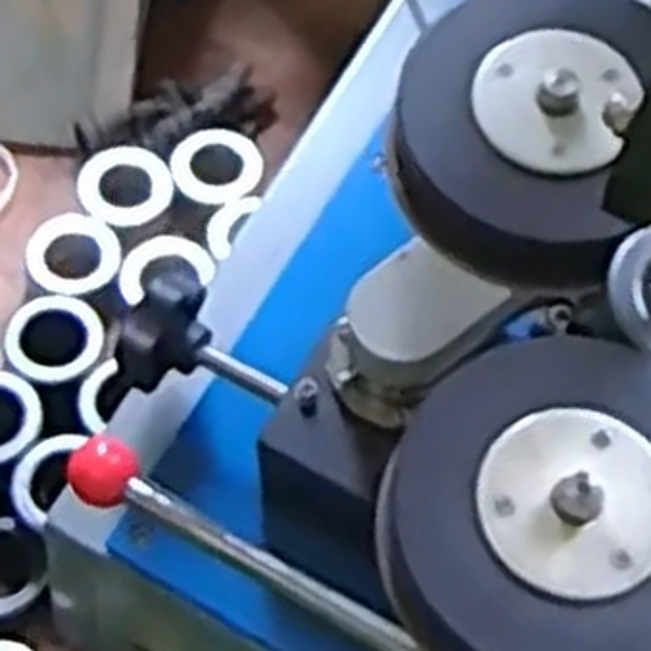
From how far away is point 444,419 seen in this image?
56.7cm

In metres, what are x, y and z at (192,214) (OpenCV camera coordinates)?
(-0.095, -0.080, 1.050)

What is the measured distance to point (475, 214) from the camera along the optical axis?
622mm

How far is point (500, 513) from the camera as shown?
21.37 inches

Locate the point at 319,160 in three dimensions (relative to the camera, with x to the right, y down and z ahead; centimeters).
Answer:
(-0.3, -9.5, 84.3)

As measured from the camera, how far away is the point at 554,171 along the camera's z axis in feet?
2.00

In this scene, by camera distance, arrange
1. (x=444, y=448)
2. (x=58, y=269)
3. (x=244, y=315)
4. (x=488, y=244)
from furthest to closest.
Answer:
(x=58, y=269) > (x=244, y=315) > (x=488, y=244) > (x=444, y=448)

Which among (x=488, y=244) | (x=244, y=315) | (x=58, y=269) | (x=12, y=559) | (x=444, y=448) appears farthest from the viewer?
(x=58, y=269)

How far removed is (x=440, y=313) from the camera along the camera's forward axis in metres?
0.69

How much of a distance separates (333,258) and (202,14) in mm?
434

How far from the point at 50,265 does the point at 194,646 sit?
32.2 centimetres

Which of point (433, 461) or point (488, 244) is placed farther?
point (488, 244)

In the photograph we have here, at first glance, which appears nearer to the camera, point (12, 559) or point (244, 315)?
point (244, 315)

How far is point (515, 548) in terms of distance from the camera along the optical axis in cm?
53.6

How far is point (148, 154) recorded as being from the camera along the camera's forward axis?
3.539 ft

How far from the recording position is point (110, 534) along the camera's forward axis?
773 millimetres

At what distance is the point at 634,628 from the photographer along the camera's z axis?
0.53m

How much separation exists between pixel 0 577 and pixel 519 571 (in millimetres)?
484

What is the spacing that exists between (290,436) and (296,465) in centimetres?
1.4

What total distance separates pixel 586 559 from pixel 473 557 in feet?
0.13

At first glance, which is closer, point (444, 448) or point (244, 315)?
point (444, 448)

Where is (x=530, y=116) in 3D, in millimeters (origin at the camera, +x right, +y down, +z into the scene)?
(86, -88, 616)

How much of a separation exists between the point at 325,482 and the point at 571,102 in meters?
0.23
